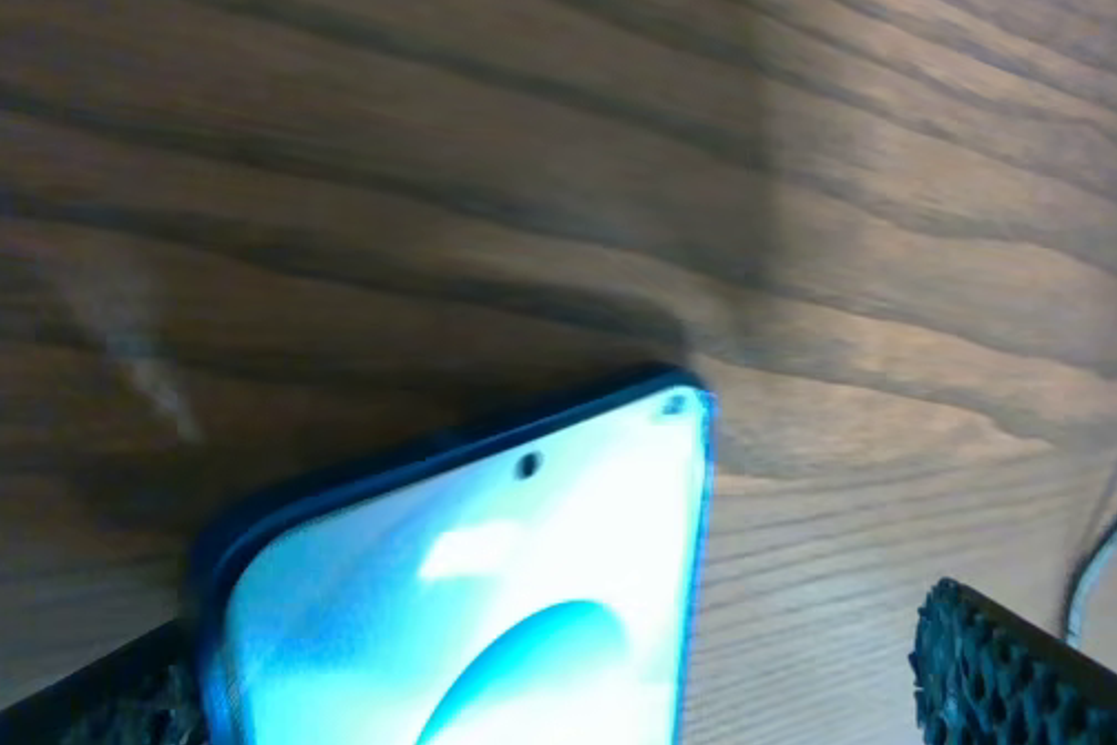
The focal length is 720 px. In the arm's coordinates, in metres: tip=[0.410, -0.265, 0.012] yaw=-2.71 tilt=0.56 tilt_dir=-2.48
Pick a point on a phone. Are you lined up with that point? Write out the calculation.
Phone: at (442, 588)
Spot straight below the gripper: (577, 592)
Gap right in the picture ~ -0.019 m
Gap up in the picture ~ 0.009 m
Picture right, in the arm's axes = (cos(yaw), sin(yaw)) = (cos(-2.71), sin(-2.71)) = (-0.908, -0.418)
Picture up, in the arm's axes = (-sin(yaw), cos(yaw)) = (0.418, -0.908)
Move = gap right * picture right + gap up * picture up = -0.019 * (-0.908, -0.418) + 0.009 * (0.418, -0.908) = (0.021, 0.000) m
Target = tip + move = (0.410, -0.265) + (0.021, 0.000) = (0.431, -0.265) m
Length of the move = sqrt(0.021**2 + 0.000**2) = 0.021 m
Lined up (within 0.02 m)? 0.021 >= 0.02, so no
